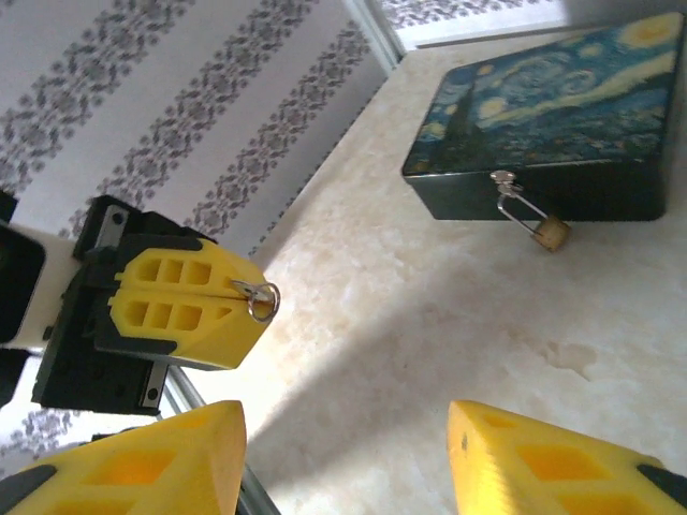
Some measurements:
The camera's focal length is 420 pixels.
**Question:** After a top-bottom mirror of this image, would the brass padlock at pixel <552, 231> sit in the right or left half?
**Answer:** Right.

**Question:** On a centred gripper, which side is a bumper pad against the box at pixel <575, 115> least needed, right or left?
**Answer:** Left.

